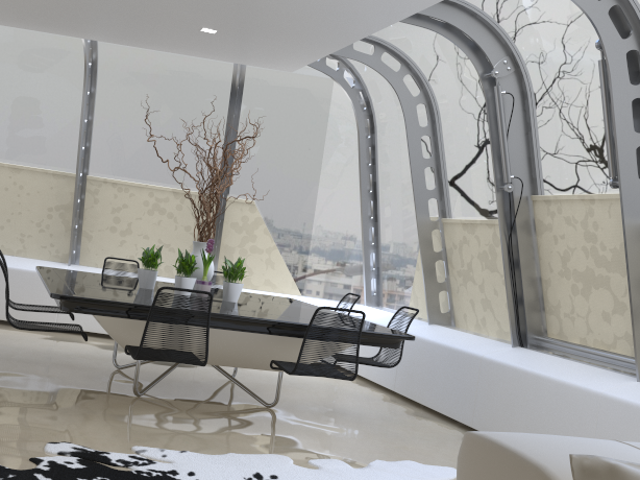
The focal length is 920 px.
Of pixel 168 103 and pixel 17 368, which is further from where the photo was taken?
pixel 168 103

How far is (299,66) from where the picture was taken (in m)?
8.47

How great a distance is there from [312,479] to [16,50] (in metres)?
6.58

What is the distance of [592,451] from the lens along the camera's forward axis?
2.21 meters

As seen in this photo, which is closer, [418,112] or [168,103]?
[418,112]

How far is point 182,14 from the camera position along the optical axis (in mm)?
7134

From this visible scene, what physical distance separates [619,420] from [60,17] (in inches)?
216

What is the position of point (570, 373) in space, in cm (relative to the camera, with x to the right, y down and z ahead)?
(172, 91, 633)

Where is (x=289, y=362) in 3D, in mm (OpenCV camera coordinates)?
(-212, 845, 6355)

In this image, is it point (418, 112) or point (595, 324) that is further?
point (418, 112)

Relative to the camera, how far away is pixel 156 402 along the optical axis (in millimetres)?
6689

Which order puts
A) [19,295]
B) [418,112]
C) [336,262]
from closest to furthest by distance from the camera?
[418,112] → [19,295] → [336,262]

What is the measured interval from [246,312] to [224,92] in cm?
419

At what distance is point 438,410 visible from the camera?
7804mm

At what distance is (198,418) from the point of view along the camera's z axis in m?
6.29

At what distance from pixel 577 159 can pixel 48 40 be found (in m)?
5.75

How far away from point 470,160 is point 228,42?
2.34 meters

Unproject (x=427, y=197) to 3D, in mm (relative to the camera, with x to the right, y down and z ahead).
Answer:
(1018, -397, 8729)

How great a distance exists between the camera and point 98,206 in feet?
33.6

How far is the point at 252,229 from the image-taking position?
34.0 feet

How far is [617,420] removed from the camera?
5608 mm

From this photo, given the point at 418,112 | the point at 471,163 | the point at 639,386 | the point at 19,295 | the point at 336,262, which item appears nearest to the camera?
the point at 639,386

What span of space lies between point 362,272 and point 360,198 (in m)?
0.97
